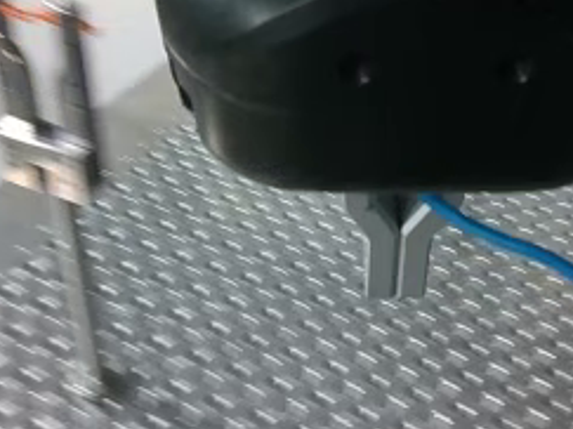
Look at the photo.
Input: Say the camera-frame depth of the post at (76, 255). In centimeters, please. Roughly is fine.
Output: Looks like 27 cm.
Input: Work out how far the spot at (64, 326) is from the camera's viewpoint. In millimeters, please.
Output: About 344 mm from the camera.
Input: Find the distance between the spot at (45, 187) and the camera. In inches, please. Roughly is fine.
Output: It's roughly 10 in from the lens.
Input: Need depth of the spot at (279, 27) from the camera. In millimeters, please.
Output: 77 mm, roughly.
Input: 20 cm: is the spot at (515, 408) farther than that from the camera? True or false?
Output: true
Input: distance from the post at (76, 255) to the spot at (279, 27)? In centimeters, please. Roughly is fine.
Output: Estimated: 21 cm.
